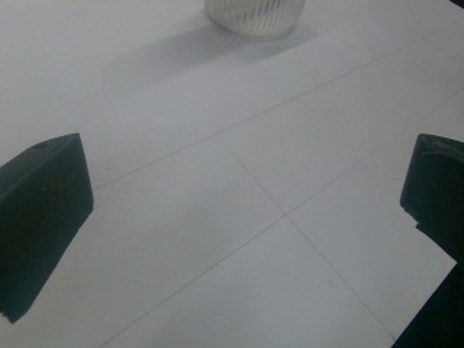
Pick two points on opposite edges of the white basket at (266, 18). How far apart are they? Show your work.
Physical size ≈ 10.4 cm
Edges: (210, 18), (297, 18)
Size in the image = 297 − 210 = 87 px
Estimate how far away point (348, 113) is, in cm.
32.6
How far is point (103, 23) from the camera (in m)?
0.336
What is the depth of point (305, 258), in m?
0.226
